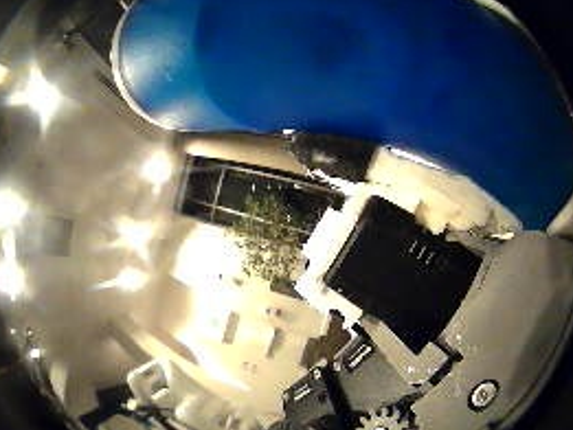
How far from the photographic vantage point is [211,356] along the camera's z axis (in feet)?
10.077

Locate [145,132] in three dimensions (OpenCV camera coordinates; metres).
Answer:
(-2.856, -1.681, 2.534)

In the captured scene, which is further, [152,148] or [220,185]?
[220,185]

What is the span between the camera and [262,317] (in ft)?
10.517

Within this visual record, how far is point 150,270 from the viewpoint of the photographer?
324.6cm

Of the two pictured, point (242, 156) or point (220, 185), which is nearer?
point (242, 156)

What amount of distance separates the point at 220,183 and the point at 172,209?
4.699 ft

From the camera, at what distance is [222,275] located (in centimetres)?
339.3

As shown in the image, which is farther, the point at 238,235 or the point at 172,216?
the point at 172,216

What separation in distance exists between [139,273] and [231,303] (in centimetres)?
230.7

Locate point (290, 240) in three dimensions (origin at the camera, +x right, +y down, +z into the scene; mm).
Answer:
(73, 423, 2781)

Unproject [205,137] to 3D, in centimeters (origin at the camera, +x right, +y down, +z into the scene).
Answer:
(-166.8, -160.3, 305.2)

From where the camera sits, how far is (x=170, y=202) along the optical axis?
3.656m

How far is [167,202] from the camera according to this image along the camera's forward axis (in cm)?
359.7

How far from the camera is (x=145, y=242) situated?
3108 millimetres

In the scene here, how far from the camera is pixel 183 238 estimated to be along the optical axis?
3.651 meters

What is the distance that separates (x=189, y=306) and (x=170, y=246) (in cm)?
151.8

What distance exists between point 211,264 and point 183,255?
80.0 centimetres

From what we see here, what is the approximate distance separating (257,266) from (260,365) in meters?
2.690

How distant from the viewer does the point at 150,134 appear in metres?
2.654

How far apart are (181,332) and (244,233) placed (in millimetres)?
3342
